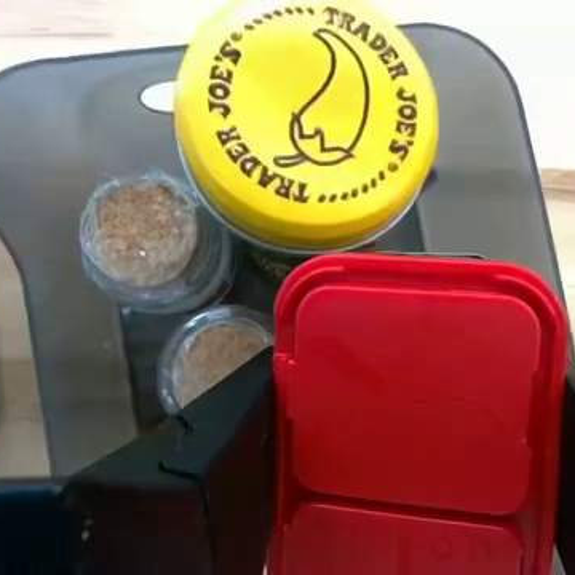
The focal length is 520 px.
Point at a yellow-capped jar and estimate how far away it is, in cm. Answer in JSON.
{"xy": [307, 98], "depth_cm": 9.3}
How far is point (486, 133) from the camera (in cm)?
22.5
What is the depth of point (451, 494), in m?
0.080
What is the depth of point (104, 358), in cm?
19.4
